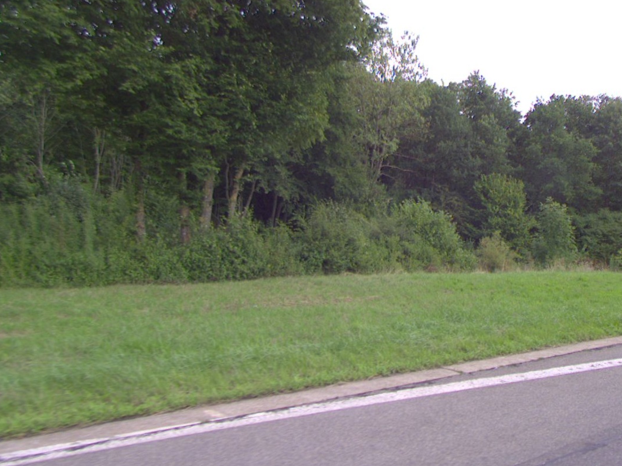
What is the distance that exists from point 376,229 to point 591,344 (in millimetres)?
12571

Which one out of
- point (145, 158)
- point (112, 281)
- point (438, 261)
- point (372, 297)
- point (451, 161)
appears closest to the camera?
point (372, 297)

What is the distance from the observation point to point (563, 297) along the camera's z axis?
1444 centimetres

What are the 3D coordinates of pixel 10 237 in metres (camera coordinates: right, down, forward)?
(-7.23, 0.14, 15.03)

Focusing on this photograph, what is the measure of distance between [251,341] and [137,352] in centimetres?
155

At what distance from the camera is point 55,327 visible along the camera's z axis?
29.5 ft

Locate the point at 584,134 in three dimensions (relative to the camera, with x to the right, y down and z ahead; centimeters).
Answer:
(2698, -934, 5526)

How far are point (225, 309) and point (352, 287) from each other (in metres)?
4.36

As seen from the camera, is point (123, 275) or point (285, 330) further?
point (123, 275)

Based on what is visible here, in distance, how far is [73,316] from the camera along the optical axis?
33.7 feet

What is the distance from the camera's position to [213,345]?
758cm

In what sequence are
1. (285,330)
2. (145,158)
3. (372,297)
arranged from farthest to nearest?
(145,158), (372,297), (285,330)

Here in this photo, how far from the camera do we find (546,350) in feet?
27.8

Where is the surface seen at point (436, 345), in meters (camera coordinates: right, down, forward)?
(1.77, 1.52, 8.00)

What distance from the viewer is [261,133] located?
1738 centimetres

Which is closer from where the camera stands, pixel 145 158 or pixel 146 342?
pixel 146 342

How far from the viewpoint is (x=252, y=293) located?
13.8 m

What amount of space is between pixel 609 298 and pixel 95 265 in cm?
1336

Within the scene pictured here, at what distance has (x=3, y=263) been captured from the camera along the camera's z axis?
14352mm

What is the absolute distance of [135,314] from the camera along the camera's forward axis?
10639 mm

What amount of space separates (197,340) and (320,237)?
10.6 m

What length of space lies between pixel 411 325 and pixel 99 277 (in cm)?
876

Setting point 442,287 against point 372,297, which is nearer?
point 372,297
